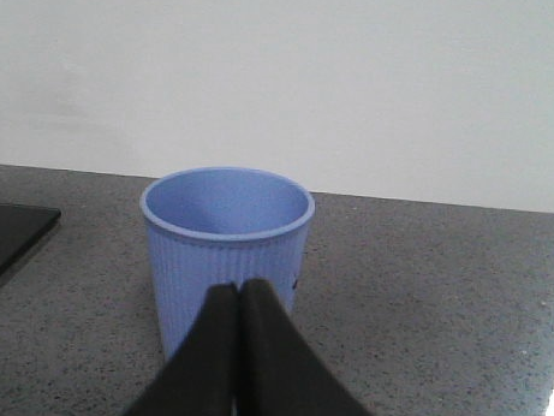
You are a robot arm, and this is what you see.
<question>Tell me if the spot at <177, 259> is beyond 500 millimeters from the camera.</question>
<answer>No.</answer>
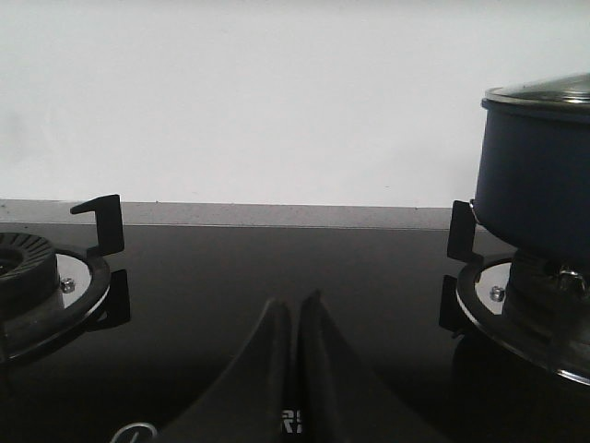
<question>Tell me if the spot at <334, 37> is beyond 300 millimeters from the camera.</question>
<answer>Yes.</answer>
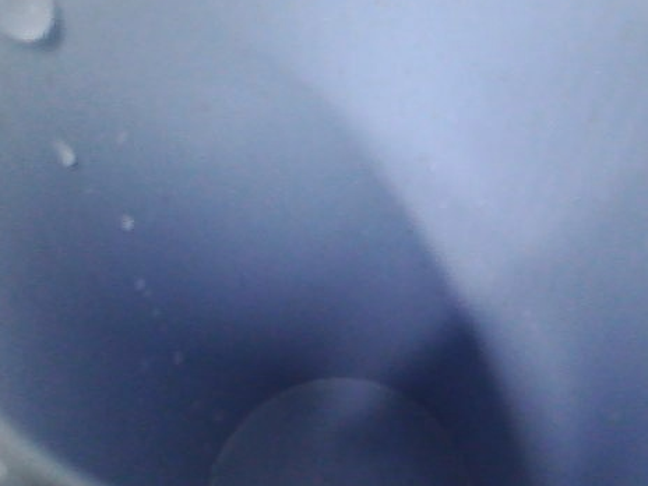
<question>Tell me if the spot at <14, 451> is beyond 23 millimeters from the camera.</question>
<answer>Yes.</answer>
